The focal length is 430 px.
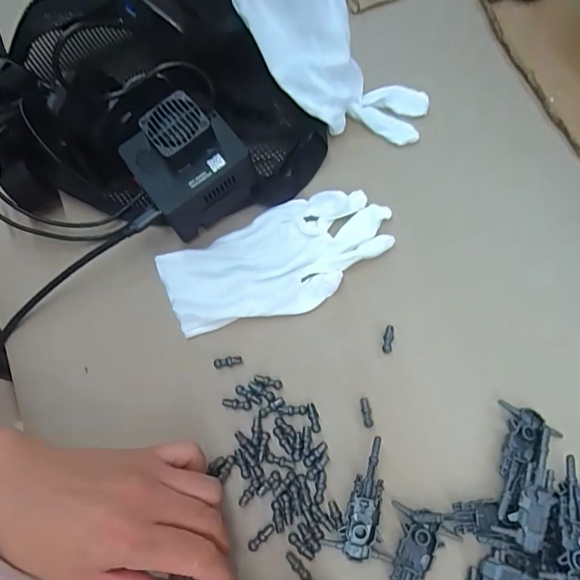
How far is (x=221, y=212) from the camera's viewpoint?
1.134 feet

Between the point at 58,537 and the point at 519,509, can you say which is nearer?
the point at 58,537

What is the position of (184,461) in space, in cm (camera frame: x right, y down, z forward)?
(-6.3, 10.2, 23.8)

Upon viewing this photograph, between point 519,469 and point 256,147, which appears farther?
point 256,147

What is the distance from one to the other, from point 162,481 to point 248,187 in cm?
22.3

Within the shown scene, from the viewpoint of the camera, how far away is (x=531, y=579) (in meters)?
0.241

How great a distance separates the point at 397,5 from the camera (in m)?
0.490

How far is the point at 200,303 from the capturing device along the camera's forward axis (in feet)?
1.062

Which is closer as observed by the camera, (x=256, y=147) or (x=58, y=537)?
(x=58, y=537)

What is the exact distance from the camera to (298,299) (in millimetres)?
325

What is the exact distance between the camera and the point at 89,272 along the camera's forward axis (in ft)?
1.088

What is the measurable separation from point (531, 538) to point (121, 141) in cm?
38.8

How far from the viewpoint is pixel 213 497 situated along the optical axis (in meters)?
0.230

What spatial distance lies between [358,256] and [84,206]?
0.748 ft

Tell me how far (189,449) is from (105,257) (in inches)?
6.72

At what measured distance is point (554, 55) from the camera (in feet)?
1.429

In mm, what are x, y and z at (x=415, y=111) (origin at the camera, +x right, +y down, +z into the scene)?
(107, -149, 401)

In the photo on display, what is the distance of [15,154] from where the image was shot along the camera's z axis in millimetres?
336

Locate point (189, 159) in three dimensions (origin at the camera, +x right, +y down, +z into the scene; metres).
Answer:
(-0.072, -0.088, 0.317)

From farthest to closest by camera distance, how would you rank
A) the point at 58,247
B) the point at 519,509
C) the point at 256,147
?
the point at 256,147 → the point at 58,247 → the point at 519,509

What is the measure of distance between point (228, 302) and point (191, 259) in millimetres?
45

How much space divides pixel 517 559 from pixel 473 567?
0.092 feet

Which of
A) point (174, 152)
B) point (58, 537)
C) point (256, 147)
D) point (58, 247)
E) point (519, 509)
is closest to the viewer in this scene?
point (58, 537)
